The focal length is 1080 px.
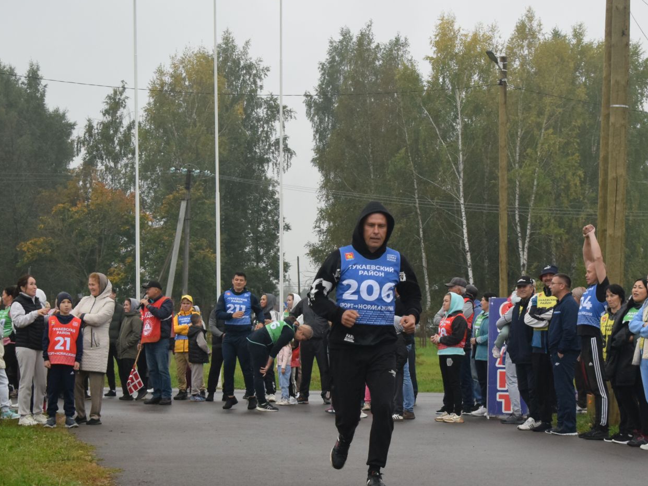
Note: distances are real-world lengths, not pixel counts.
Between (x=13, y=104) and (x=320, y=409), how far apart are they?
59.6 metres

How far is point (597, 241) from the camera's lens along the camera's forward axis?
13.3m

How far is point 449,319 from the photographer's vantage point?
1552cm

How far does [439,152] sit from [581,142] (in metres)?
7.85

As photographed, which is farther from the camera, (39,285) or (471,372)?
(39,285)

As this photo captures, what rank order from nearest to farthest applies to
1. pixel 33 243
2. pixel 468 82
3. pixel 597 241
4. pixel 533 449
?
1. pixel 533 449
2. pixel 597 241
3. pixel 468 82
4. pixel 33 243

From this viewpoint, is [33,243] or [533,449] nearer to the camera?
[533,449]

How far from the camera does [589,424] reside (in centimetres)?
1477

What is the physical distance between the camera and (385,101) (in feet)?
193

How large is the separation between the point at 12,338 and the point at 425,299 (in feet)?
141

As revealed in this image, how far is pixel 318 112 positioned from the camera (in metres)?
66.0

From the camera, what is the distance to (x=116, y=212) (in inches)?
2658

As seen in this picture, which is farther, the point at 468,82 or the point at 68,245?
the point at 68,245

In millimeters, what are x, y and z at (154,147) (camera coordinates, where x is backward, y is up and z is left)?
(-62398, 5451, 9681)

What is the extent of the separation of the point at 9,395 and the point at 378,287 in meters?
11.8

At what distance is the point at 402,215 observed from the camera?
56.2 meters

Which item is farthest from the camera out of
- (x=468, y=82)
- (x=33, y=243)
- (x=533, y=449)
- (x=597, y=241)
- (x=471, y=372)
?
(x=33, y=243)

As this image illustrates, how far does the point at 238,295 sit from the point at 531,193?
37.4 metres

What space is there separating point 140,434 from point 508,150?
42.7 m

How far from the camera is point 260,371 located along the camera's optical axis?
57.8 feet

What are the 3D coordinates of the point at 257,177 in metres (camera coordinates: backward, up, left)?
(-68.01, 4.11, 4.14)

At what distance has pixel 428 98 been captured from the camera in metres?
54.7

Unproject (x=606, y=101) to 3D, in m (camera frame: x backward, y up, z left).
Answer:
(-16.13, 2.12, -4.23)
